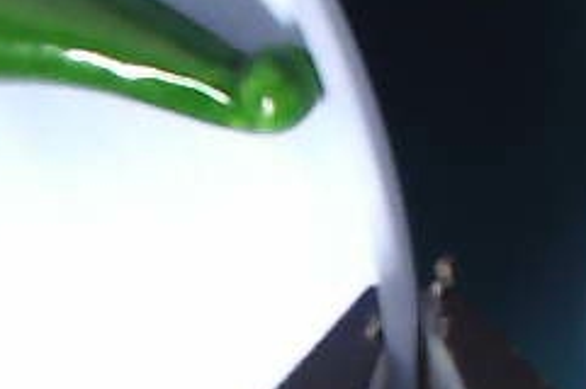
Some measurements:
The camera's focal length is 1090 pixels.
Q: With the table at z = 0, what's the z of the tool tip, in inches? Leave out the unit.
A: 2.7
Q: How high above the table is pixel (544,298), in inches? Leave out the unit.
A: 0.0
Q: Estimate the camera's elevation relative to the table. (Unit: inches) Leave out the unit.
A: 6.7
